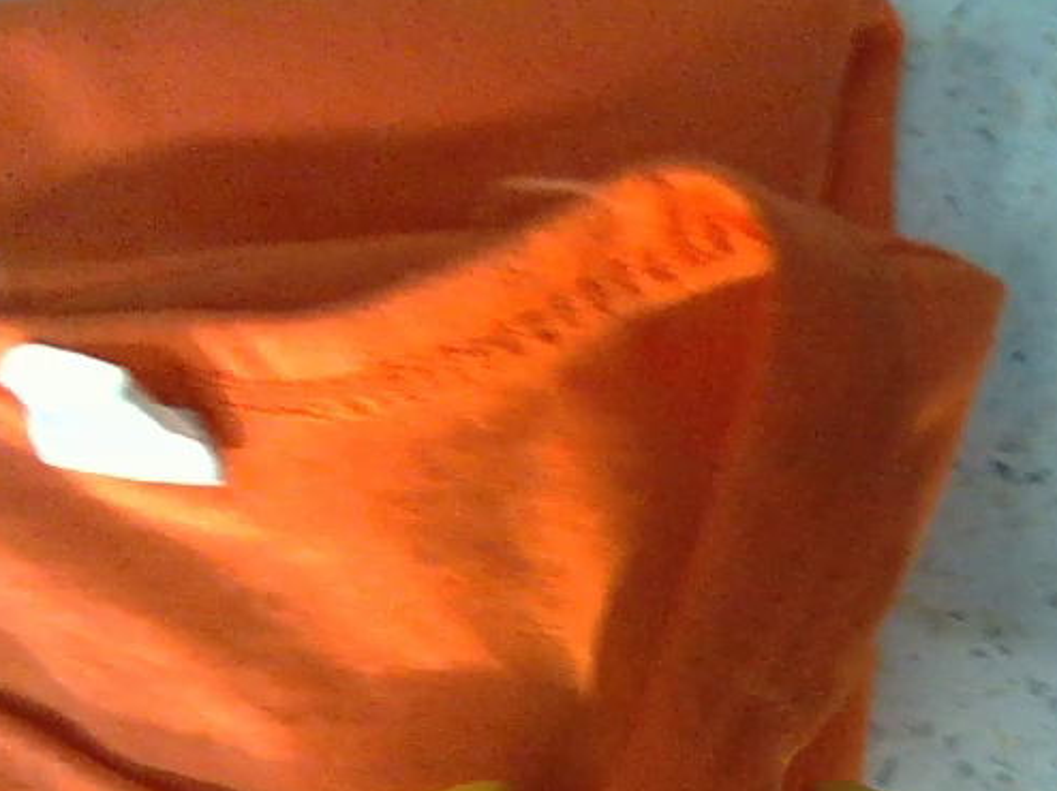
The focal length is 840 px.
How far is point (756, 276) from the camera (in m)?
0.085
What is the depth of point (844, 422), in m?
0.085
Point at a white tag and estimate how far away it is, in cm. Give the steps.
Position in the image: (99, 413)
Edge pixels: (16, 397), (215, 446)
Apparent span = sqrt((215 - 16)**2 + (446 - 397)**2) = 205 px
Real span ~ 2.6 cm
Distance = focal length * real span / apparent span = 840 * 2.6 / 205 = 10.7 cm
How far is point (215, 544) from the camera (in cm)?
11.2
